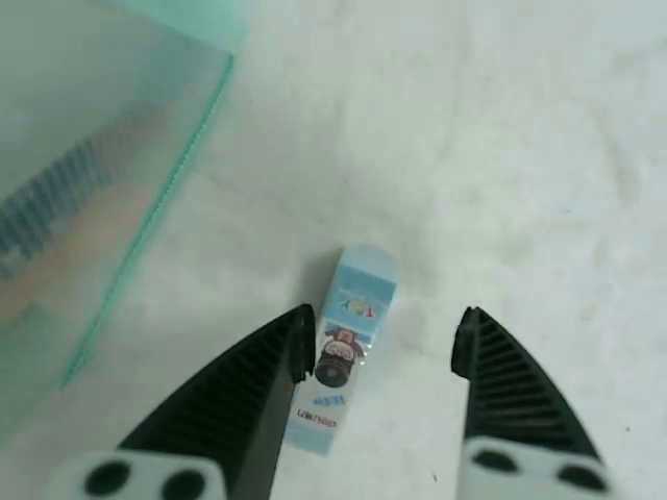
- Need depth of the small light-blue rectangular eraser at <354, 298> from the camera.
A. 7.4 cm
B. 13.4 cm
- B. 13.4 cm
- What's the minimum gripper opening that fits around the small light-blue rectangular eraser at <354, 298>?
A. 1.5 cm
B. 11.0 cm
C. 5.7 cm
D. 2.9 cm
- A. 1.5 cm
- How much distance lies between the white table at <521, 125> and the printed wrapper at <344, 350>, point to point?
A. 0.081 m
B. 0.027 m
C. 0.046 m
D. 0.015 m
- A. 0.081 m
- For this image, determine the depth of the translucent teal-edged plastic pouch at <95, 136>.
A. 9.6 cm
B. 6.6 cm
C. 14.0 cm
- C. 14.0 cm
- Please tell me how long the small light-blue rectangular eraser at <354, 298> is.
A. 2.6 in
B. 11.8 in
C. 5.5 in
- A. 2.6 in
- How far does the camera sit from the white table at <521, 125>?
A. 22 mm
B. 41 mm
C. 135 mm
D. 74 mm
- C. 135 mm
